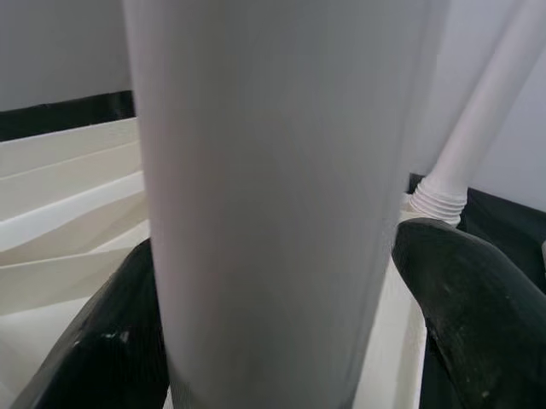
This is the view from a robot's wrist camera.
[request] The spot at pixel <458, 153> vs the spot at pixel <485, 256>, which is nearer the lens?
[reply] the spot at pixel <485, 256>
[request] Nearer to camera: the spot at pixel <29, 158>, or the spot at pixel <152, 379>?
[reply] the spot at pixel <152, 379>
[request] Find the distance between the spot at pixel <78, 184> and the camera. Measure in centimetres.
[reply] ~27.5 centimeters
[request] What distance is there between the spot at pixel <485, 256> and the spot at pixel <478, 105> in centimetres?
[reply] ~24.7 centimeters
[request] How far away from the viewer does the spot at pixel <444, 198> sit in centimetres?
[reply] ~28.6 centimeters
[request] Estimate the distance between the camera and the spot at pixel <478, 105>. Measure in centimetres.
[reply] ~26.7 centimeters
